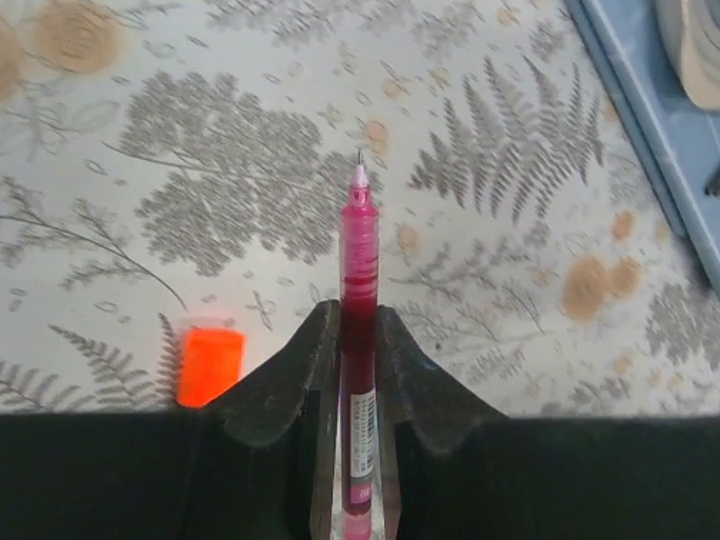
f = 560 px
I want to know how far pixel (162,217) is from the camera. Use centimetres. Roughly 24 centimetres.
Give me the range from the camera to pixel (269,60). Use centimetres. Looks like 25 centimetres.
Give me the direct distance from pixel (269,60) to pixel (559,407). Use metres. I get 0.30 metres.
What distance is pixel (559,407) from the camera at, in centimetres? About 39 centimetres from the camera.
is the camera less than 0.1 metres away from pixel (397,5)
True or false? false
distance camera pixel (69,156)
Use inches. It's about 9 inches away.
